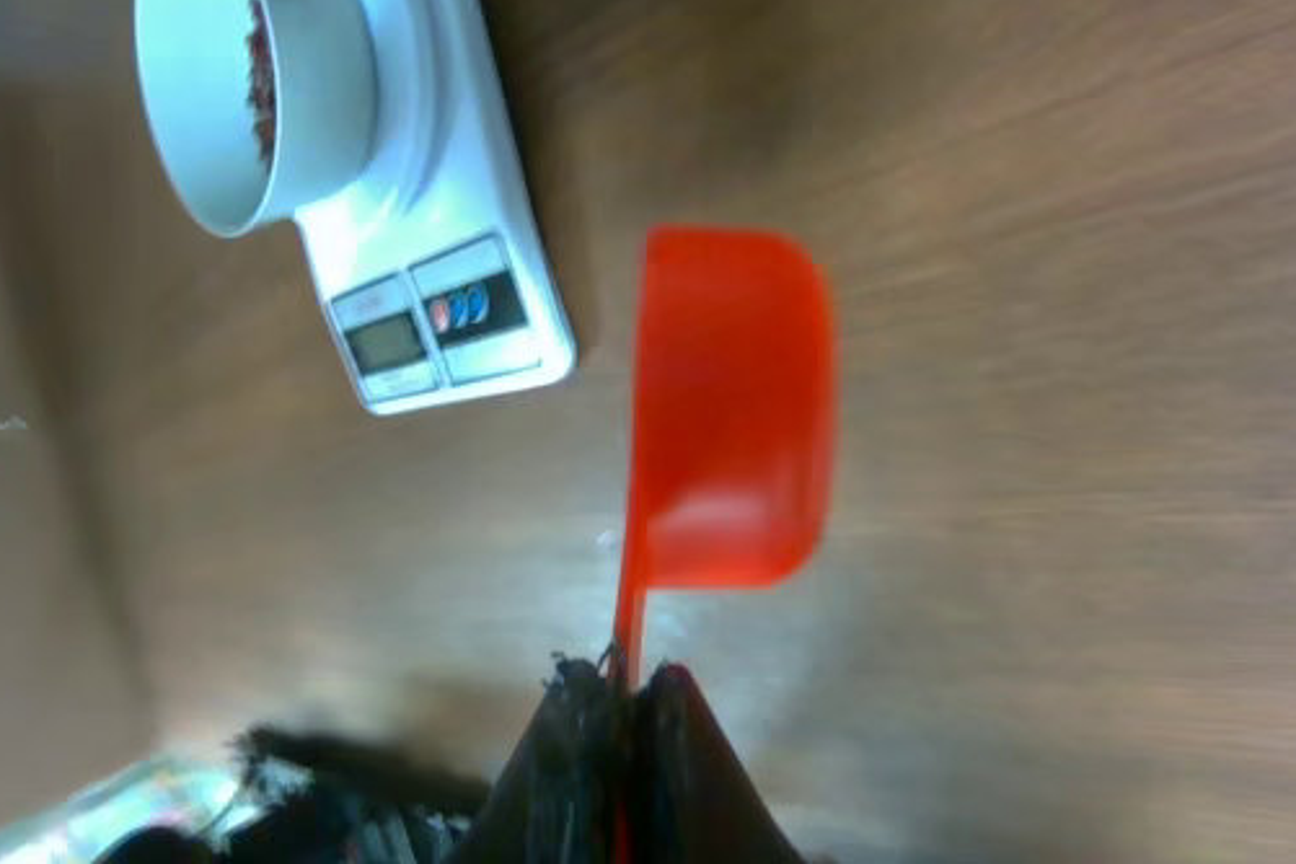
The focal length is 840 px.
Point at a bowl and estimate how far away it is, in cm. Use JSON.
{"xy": [200, 153], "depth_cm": 36.1}
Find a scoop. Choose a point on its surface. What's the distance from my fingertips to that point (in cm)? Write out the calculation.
Where the fingertips would meet: pixel (637, 705), depth ~ 9.5 cm
Scoop: pixel (735, 394), depth ~ 10.7 cm
Forward = object depth - fingertip depth = 10.7 - 9.5 = 1.2 cm
Right of the fingertips ~ 1.2 cm
Down from the fingertips ~ -3.5 cm
Total distance = sqrt(forward**2 + right**2 + down**2) = sqrt(1.2**2 + 1.2**2 + (-3.5)**2) = 3.9 cm
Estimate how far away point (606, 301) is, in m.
0.324
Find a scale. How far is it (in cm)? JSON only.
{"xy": [420, 239], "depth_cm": 35.5}
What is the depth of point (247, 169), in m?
0.365
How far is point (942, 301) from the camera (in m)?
0.238
